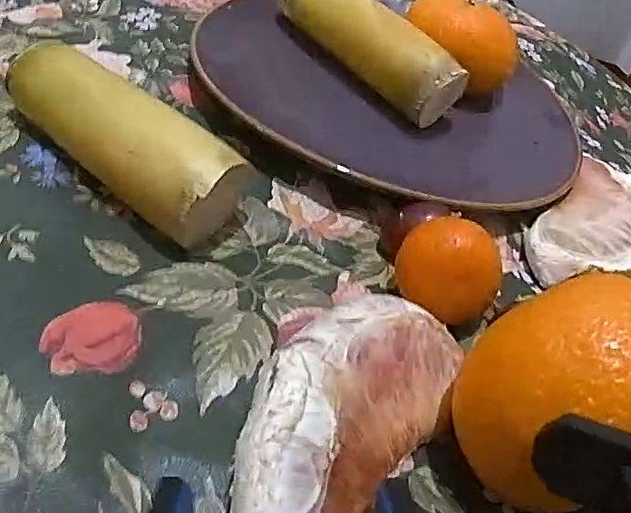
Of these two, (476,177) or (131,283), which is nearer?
(131,283)

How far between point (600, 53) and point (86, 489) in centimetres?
257.2

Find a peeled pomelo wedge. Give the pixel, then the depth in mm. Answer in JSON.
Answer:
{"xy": [332, 457], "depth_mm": 109}

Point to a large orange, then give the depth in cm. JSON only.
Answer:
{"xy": [575, 386], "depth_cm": 10.7}

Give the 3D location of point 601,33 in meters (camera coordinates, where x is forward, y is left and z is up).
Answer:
(2.018, -1.198, 0.989)

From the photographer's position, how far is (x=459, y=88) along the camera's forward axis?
24.3 cm

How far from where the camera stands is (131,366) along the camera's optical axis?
136 mm

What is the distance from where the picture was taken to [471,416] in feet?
0.41

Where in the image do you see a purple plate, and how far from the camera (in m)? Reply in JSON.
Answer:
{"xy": [520, 140], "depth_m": 0.266}

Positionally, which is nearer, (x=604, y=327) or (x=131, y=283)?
(x=604, y=327)

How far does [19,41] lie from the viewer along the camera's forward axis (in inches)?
8.93

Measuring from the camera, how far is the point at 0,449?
0.360ft

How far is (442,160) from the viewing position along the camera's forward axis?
0.788ft

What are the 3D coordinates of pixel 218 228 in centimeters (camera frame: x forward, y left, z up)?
(18.2, 3.2, 0.9)

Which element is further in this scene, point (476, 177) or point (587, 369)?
point (476, 177)

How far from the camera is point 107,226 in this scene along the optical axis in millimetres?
169

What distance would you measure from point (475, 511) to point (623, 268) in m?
0.12

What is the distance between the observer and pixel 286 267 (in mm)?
176

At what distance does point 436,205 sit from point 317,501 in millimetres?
121

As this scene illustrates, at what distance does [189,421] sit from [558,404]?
8.6 cm
